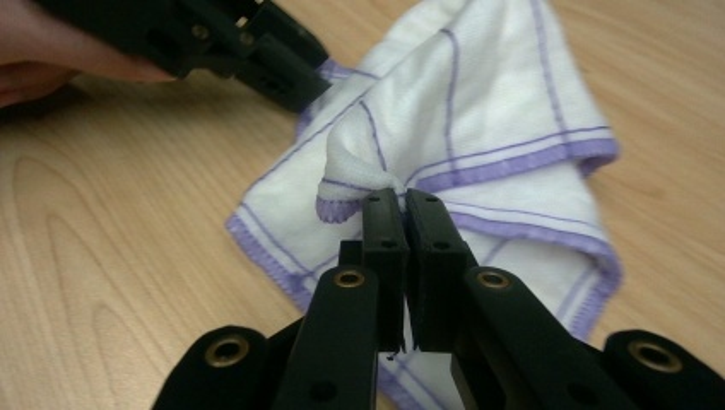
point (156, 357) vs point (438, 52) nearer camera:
Point (156, 357).
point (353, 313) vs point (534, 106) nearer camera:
Point (353, 313).
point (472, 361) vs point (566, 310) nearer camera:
Point (472, 361).
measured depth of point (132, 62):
0.146 m.
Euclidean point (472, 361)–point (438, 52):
0.125 m.
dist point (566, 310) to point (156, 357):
0.152 m.
